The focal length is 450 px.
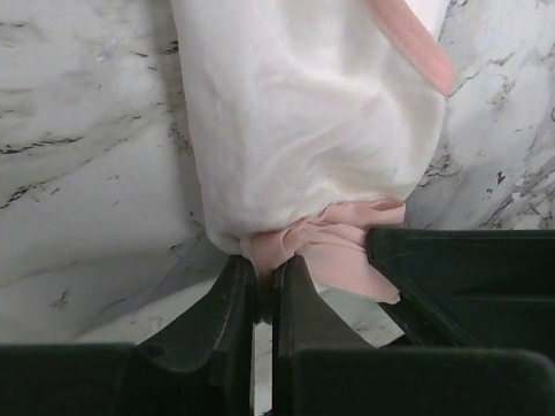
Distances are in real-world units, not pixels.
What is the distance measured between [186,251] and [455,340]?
95 mm

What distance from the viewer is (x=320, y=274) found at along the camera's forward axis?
15.3cm

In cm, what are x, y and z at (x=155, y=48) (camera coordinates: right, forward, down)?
(-2.9, 10.7, -3.8)

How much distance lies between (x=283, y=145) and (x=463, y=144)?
0.368 ft

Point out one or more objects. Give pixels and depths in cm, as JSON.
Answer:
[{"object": "whitish-pink underwear", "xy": [298, 99], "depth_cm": 12.2}]

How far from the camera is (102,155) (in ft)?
0.369

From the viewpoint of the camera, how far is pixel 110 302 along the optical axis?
0.445ft

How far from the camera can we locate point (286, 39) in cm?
11.7

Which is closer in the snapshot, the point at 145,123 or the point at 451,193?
the point at 145,123

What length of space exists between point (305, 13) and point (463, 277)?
0.342ft

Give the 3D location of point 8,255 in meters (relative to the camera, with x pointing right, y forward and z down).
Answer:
(-0.066, 0.112, 0.012)

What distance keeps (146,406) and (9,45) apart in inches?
3.14

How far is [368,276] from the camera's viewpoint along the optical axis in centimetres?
16.3

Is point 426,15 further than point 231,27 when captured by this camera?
Yes

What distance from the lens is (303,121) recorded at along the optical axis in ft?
0.412

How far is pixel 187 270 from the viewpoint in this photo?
0.146 meters

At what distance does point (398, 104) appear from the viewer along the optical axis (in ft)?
0.464

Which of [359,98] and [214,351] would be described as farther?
[359,98]
